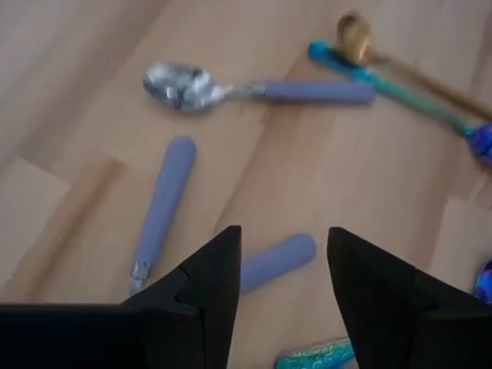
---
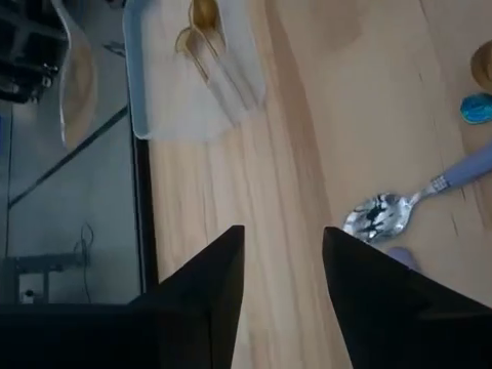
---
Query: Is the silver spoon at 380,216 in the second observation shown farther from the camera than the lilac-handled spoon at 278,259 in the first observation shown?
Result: Yes.
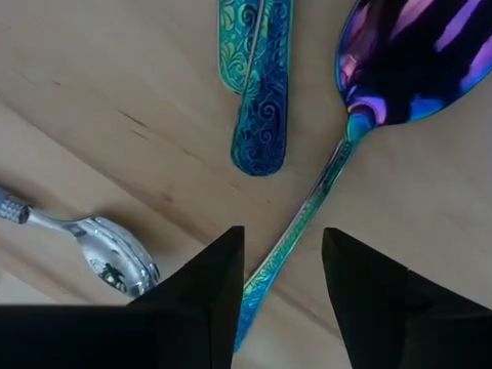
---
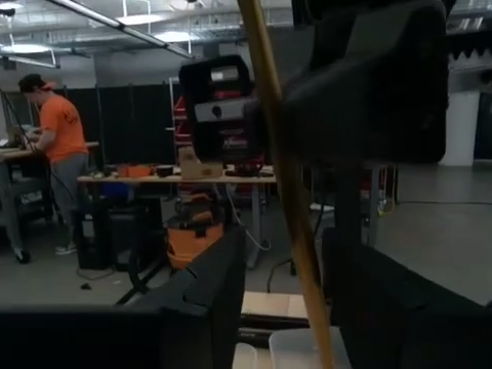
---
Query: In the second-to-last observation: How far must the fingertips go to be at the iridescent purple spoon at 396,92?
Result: 5.8 cm.
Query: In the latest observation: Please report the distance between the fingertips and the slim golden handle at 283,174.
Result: 3.2 cm.
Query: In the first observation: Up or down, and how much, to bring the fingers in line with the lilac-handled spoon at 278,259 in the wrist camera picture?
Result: Down 5.6 cm.
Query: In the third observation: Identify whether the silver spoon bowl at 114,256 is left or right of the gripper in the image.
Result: Left.
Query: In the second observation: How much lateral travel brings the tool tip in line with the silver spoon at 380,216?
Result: Right 7.8 cm.
